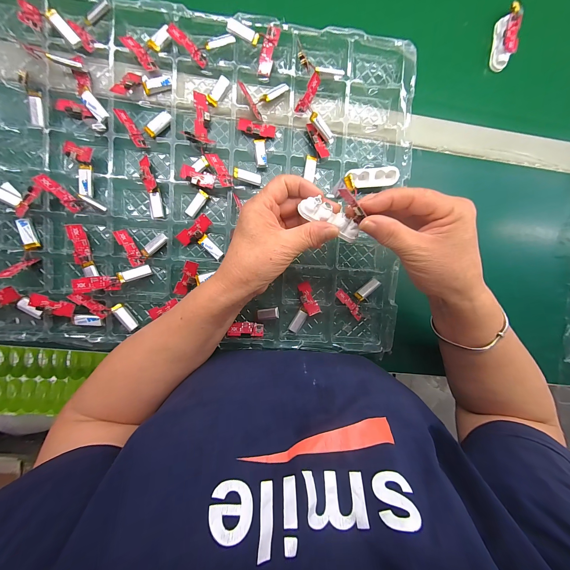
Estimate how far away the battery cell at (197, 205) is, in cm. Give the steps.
Opposite edges: (205, 192), (188, 216)
Actual span: about 3.6 cm
Span in pixels = sqrt((205 - 188)^2 + (216 - 192)^2) = 29 px
Focal length: about 250 px
Distance = focal length * actual span / span in pixels = 250 * 3.6 / 29 = 31.0 cm
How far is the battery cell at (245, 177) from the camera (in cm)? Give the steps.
Opposite edges: (233, 173), (261, 181)
Actual span: about 3.5 cm
Span in pixels = sqrt((261 - 233)^2 + (181 - 173)^2) = 29 px
Distance = focal length * actual span / span in pixels = 250 * 3.5 / 29 = 30.2 cm
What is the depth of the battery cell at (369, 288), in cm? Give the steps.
Opposite edges: (356, 299), (378, 280)
Actual span: about 3.7 cm
Span in pixels = sqrt((378 - 356)^2 + (299 - 280)^2) = 29 px
Distance = focal length * actual span / span in pixels = 250 * 3.7 / 29 = 31.9 cm
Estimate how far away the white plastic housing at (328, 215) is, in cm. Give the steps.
Opposite edges: (301, 200), (357, 237)
Actual span: about 6.1 cm
Span in pixels = sqrt((357 - 301)^2 + (237 - 200)^2) = 67 px
Distance = focal length * actual span / span in pixels = 250 * 6.1 / 67 = 22.8 cm
